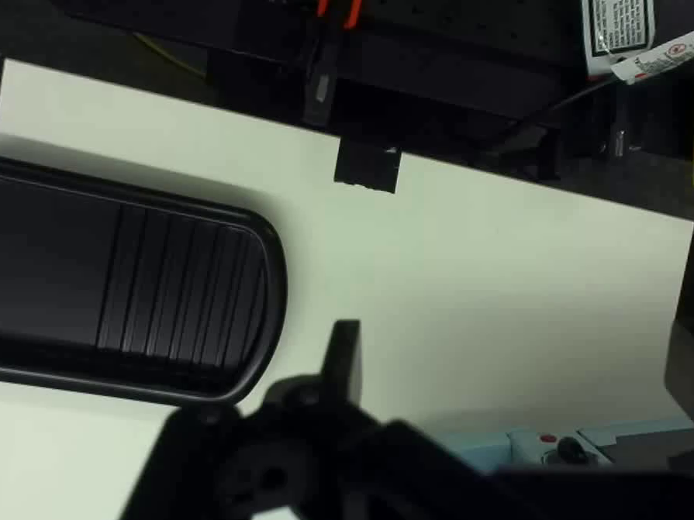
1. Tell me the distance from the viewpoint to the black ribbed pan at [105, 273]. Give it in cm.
45.3 centimetres.
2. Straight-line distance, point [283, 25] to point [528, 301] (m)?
0.299 metres.
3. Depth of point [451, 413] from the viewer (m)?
0.489 metres.
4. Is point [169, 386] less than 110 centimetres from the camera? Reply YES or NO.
YES.
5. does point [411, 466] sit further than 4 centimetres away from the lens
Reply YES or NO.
YES.
